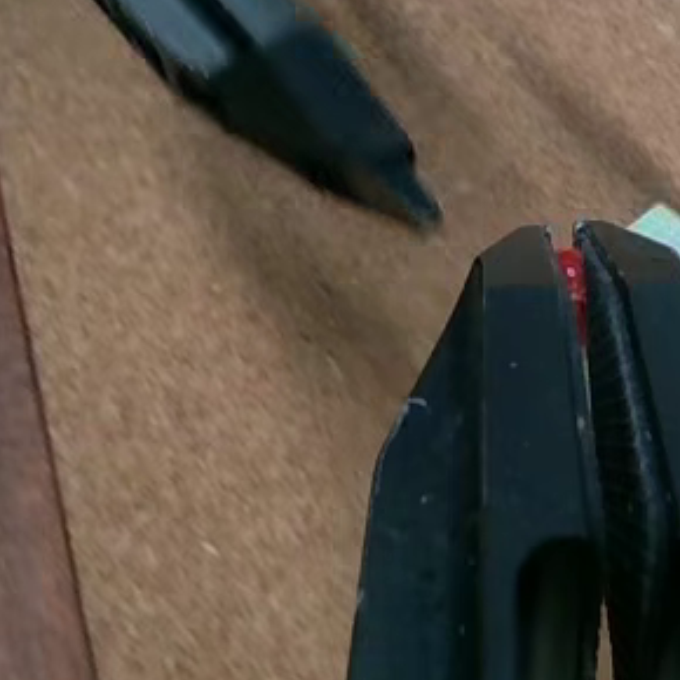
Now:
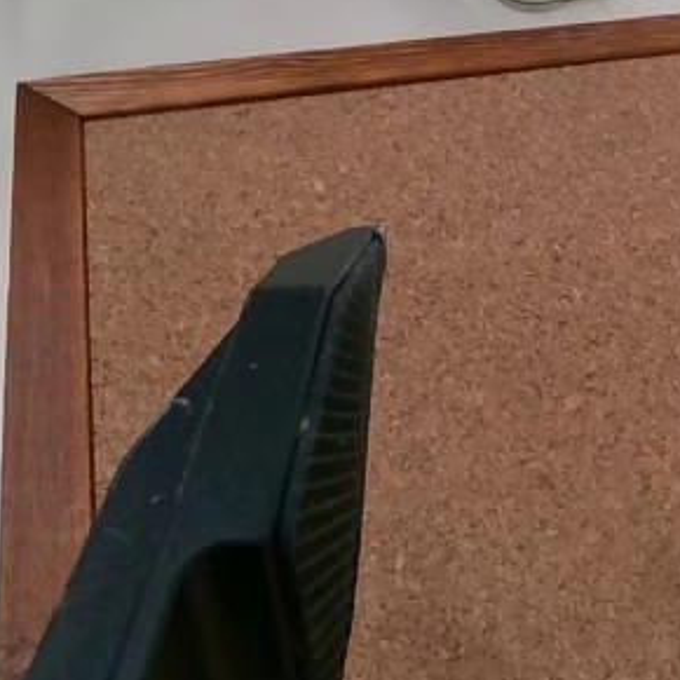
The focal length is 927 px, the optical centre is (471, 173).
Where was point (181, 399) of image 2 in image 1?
on the gripper
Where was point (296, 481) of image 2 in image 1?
on the gripper
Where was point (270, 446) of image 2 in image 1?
on the gripper
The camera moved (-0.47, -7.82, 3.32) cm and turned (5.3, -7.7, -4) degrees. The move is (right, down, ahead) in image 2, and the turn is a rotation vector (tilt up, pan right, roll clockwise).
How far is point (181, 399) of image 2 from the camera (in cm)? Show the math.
Match in image 1: it moves with the camera, so can't triangulate
Estimated depth ≈ 6.9 cm
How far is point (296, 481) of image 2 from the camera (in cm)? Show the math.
Match in image 1: it moves with the camera, so can't triangulate
Estimated depth ≈ 6.1 cm
